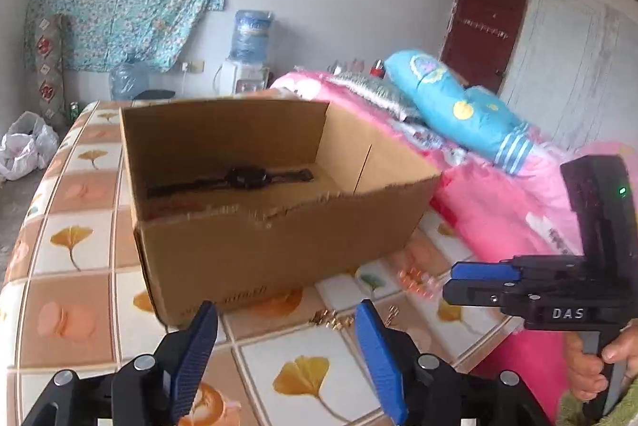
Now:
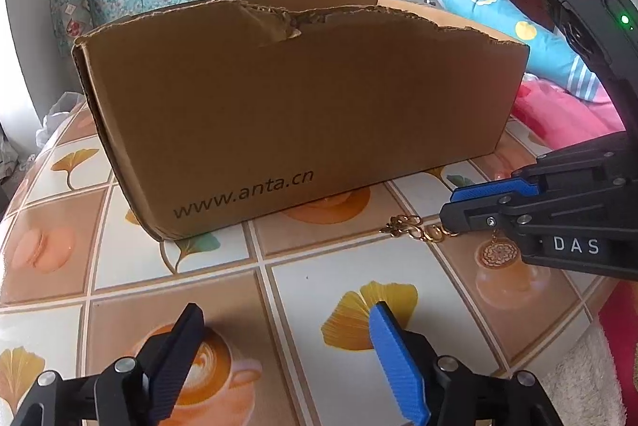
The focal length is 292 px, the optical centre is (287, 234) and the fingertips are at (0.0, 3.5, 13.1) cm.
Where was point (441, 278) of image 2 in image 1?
[345, 354]
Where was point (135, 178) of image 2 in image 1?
[162, 298]
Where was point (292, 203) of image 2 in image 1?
[252, 302]
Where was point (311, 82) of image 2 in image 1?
[273, 244]
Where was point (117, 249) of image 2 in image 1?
[134, 330]
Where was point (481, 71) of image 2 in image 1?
[395, 208]
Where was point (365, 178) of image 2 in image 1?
[301, 283]
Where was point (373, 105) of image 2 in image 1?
[311, 248]
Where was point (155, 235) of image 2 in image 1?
[163, 322]
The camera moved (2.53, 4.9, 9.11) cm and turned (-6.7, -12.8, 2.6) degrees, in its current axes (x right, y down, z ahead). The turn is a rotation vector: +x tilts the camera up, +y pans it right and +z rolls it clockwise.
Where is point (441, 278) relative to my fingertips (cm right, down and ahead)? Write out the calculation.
Match in image 1: (345, 354)
Lens distortion: too large to triangulate
Depth by eye ≈ 13.9 cm
Right of the camera ≈ 8.2 cm
Down from the camera ≈ 2.3 cm
Offset = (right, down, depth) - fingertips = (8.2, 2.3, 13.9) - (0.0, 3.5, 13.1) = (8.2, -1.2, 0.8) cm
Between the fingers? no
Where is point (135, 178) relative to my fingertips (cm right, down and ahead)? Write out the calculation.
Match in image 1: (162, 298)
Lens distortion: large, but it mostly cancels out here
With the camera's turn undone = (162, 298) rotated by (6.7, 12.8, -2.6) degrees = (237, 264)
Shift in x = 237 - 135 = 102 px
Pixels from centre = 237 - 287 = -50 px
Depth = (focal length × move right - pixels from centre × move ahead) / shift = (292 × 2.53 - (-50) × 9.11) / 102 = (738.76 - (-455.5)) / 102 = 1194.26 / 102 = 11.7 cm
Right of the camera ≈ -6.8 cm
Down from the camera ≈ -2.6 cm
Offset = (right, down, depth) - fingertips = (-6.8, -2.6, 11.7) - (0.0, 3.5, 13.1) = (-6.8, -6.1, -1.4) cm
Between the fingers? no
